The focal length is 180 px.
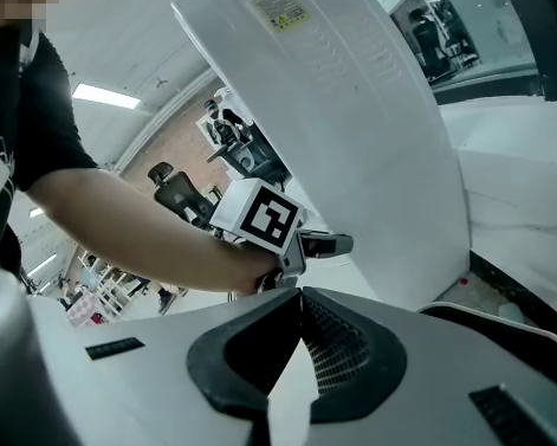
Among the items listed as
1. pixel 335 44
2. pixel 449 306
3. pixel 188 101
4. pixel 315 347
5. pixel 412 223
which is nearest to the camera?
pixel 315 347

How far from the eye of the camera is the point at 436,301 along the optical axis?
369 millimetres

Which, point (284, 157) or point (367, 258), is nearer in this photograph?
point (284, 157)

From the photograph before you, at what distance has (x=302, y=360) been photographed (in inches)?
21.21

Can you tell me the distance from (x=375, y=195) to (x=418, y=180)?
0.088m

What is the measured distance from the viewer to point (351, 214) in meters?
0.262

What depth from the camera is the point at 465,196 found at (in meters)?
0.257

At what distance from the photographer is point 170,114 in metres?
3.068

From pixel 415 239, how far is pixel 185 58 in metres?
3.917

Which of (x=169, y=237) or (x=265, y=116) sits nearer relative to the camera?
(x=169, y=237)

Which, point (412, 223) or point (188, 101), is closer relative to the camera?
point (412, 223)

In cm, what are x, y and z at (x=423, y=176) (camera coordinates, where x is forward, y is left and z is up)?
(24.0, -24.6, 7.4)

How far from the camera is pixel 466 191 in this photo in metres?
0.248

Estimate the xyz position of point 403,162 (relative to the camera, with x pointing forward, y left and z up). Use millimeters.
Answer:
(230, -196, 92)

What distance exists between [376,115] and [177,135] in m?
4.173

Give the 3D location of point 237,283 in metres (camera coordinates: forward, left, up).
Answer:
(0.212, 0.049, -0.072)

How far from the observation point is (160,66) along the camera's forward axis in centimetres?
203.6

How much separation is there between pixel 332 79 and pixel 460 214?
0.379 meters

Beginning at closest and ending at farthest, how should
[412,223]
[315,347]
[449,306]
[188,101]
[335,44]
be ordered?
[315,347] < [335,44] < [449,306] < [412,223] < [188,101]

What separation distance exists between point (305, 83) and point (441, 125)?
0.247m

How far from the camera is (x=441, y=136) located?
212mm

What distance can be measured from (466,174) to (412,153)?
0.150 metres

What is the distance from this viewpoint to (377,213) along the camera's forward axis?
262 mm
